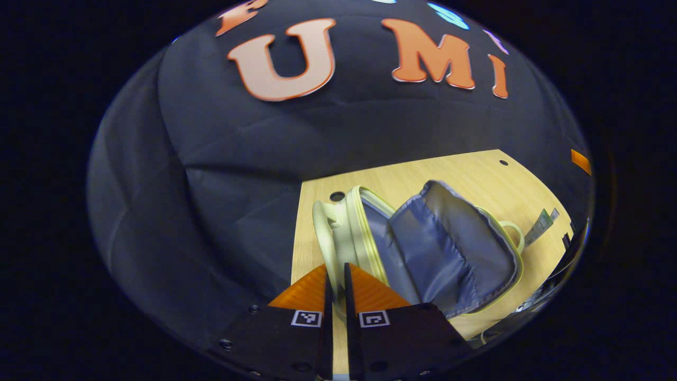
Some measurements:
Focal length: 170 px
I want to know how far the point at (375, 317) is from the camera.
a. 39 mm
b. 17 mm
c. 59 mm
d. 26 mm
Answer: c
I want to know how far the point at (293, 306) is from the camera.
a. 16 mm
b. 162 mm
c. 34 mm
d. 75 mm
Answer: d
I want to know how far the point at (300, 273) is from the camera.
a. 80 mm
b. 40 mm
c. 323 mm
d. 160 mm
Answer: c
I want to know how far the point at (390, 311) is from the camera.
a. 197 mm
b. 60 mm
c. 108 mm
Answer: b
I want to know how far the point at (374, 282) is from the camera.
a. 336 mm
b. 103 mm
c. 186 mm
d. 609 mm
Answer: b
